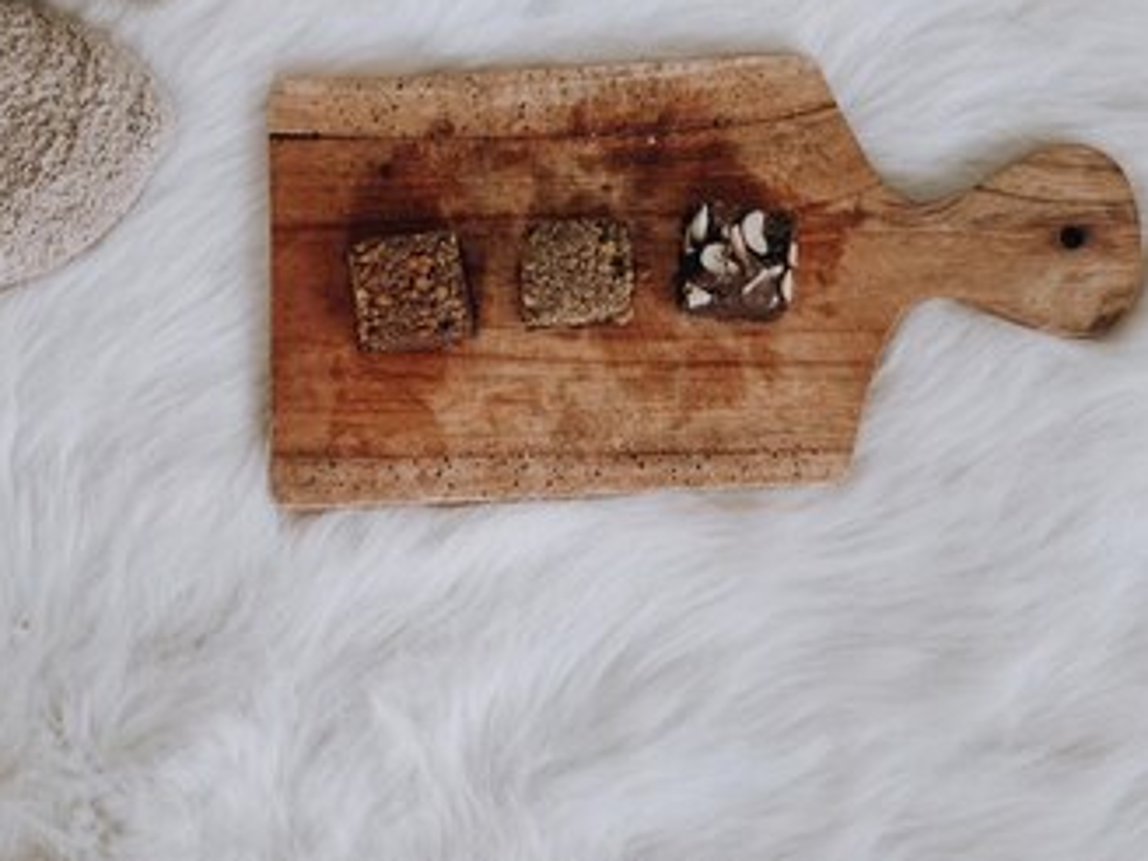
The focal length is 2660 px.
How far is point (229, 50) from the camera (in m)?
0.88
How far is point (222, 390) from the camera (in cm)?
87.8
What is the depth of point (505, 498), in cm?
86.9
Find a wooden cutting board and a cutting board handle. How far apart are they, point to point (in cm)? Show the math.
Wooden cutting board: pixel (666, 351), depth ≈ 86.4 cm
Cutting board handle: pixel (1023, 243), depth ≈ 86.3 cm
Difference across the image ≈ 12.1 cm
Depth difference = 86.4 − 86.3 = 0.1 cm
Total distance = √(difference across the image² + depth difference²) = √(12.1² + 0.1²) = 12.1 cm
